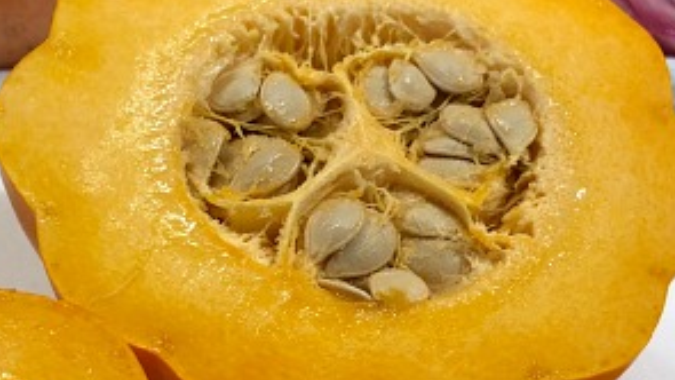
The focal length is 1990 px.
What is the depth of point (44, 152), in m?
0.406
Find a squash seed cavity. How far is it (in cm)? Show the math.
Pixel: (364, 149)
Edge pixels: (191, 108), (534, 186)
Apparent size = sqrt((534 - 191)^2 + (186 - 108)^2) = 352 px
Real size ≈ 7.5 cm
Depth = focal length * real size / apparent size = 1990 * 7.5 / 352 = 42.4 cm
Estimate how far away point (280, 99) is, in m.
0.428
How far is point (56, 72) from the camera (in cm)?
41.7
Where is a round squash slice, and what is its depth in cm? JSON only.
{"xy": [353, 179], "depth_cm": 42.6}
